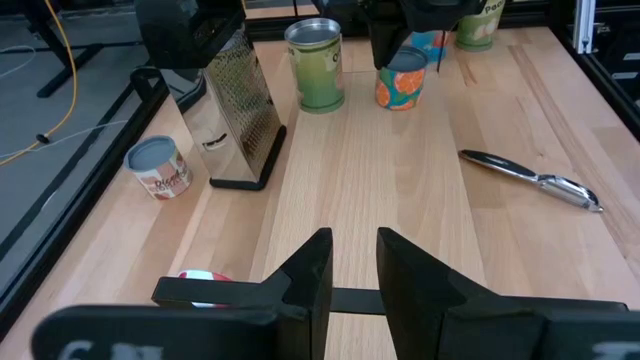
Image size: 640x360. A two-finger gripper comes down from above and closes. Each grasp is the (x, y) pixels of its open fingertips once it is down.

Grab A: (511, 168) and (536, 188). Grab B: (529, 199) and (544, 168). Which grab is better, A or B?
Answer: B

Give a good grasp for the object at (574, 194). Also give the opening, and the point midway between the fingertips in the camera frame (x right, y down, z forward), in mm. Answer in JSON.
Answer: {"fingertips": [[523, 197], [537, 165]], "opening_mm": 60, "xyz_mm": [249, -3, 384]}

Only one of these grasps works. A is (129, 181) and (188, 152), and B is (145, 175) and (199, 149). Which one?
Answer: A

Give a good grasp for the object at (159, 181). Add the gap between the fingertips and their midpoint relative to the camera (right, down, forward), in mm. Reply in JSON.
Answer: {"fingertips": [[135, 188], [182, 149]], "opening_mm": 78, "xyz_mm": [-215, -20, 424]}

